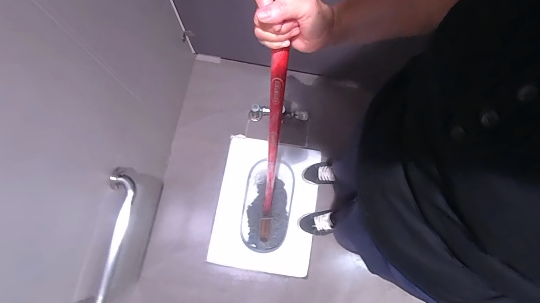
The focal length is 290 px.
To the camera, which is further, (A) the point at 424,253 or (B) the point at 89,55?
(B) the point at 89,55

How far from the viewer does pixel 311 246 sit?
1.261 m

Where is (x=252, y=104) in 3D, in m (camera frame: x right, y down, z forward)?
(-0.080, -0.222, 1.375)

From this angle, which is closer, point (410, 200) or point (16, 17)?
point (410, 200)

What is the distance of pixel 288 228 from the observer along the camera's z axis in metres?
1.292

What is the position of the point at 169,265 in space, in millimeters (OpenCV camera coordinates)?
(-399, 454, 1210)

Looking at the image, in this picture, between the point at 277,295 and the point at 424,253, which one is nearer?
the point at 424,253

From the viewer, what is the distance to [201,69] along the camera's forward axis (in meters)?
1.423

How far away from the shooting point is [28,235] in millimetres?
832

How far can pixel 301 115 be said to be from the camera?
1320 millimetres

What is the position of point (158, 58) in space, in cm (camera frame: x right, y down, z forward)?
(-36.6, -30.7, 97.0)

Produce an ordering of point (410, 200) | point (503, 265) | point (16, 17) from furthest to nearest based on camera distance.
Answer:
point (16, 17) > point (410, 200) > point (503, 265)

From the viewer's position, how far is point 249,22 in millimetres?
1212

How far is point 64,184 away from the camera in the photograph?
2.800 feet

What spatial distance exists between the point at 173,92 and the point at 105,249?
0.578 meters

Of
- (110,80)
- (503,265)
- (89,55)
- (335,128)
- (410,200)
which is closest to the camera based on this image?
(503,265)

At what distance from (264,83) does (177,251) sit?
0.822 metres

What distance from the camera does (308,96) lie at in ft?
4.321

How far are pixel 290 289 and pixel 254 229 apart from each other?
0.937 ft

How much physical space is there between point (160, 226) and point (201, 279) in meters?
0.271

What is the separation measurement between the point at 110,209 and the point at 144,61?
0.484 metres

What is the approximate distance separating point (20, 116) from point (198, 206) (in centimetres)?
74.2

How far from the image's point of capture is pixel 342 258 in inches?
49.76
